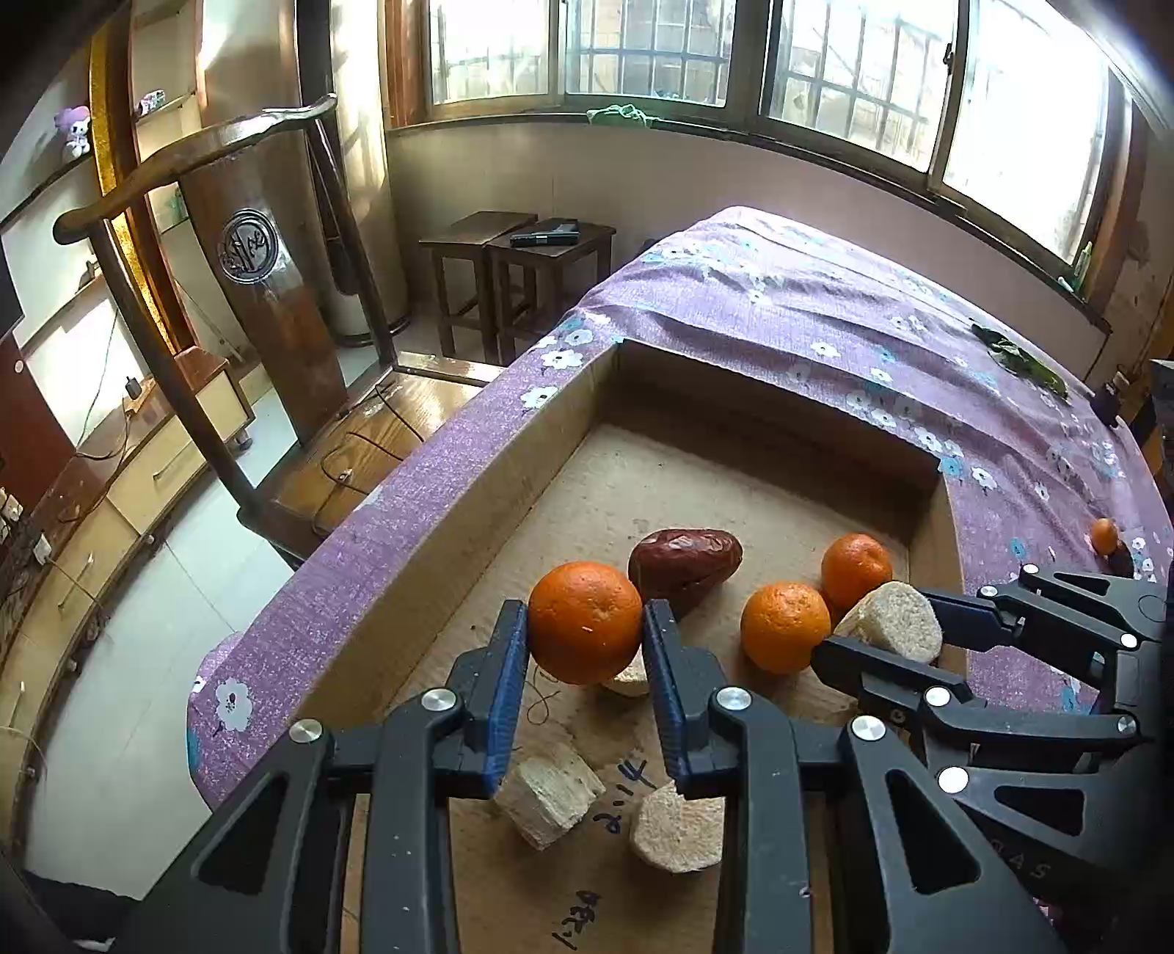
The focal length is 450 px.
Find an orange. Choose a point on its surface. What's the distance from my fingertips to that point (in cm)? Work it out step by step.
Where the fingertips would meet: at (585, 612), depth ≈ 13.1 cm
Orange: at (585, 607), depth ≈ 11.0 cm
Ahead = object depth - fingertip depth = 11.0 - 13.1 = -2.1 cm
Right of the fingertips ≈ 0.0 cm
Down from the fingertips ≈ -0.7 cm
Total distance = √(ahead² + right² + down²) = √((-2.1)² + 0.0² + (-0.7)²) = 2.2 cm
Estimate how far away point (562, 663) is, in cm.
11.0
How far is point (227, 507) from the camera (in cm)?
110.7
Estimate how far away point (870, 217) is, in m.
0.905
